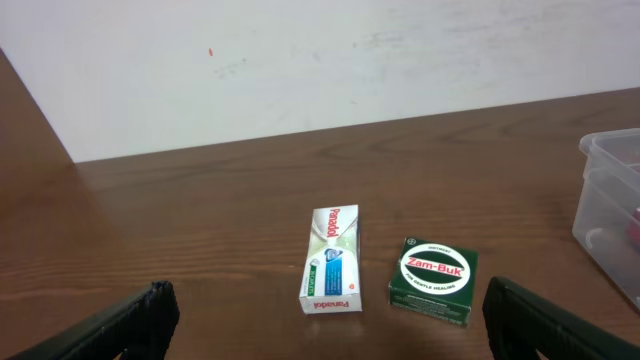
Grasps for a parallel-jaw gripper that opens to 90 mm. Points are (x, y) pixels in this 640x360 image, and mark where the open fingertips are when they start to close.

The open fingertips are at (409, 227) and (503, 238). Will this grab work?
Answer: No

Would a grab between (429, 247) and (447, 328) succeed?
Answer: Yes

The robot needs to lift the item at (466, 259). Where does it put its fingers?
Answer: [[387, 269], [488, 294]]

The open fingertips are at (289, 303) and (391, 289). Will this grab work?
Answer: No

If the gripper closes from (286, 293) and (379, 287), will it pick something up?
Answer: Yes

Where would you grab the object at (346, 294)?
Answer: [[301, 262], [369, 259]]

